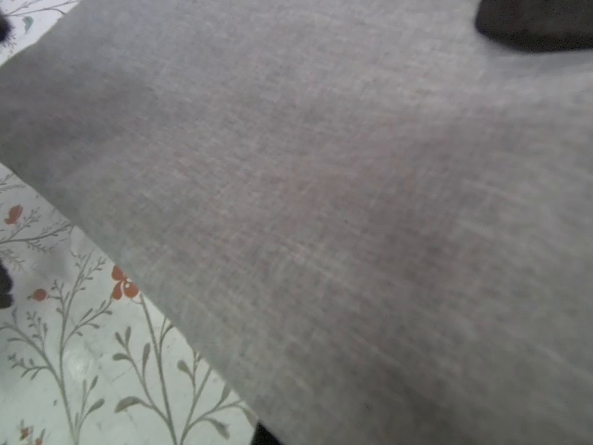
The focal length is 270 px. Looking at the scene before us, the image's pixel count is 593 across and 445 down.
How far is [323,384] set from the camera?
0.078 metres

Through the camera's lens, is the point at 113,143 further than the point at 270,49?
Yes

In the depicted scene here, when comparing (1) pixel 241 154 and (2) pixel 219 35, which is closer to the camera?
(1) pixel 241 154

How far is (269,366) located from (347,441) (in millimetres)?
29

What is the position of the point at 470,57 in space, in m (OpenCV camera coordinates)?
(0.055, -0.049, 0.088)

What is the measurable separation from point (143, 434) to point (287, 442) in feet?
0.223

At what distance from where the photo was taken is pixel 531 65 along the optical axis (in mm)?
82

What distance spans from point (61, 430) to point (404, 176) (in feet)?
0.535

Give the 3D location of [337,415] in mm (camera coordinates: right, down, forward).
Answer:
(11, 49, 73)

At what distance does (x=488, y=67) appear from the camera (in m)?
0.085

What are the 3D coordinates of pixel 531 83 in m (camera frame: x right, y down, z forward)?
(0.068, -0.037, 0.080)

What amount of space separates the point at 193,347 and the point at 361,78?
0.373 ft

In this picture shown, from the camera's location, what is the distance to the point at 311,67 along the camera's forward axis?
4.06 inches

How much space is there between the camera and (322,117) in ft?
0.309

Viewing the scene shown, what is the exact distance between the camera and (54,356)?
12.5 centimetres

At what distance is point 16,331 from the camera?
0.135 meters

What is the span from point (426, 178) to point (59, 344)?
0.169 m

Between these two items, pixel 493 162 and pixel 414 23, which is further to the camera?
pixel 414 23

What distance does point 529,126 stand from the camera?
7.5 cm

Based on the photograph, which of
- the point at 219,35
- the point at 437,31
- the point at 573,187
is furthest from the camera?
the point at 219,35

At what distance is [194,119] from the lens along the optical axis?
0.360 feet

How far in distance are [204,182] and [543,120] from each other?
106 millimetres

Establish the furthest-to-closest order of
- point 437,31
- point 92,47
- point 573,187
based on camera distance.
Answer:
point 92,47 > point 437,31 > point 573,187
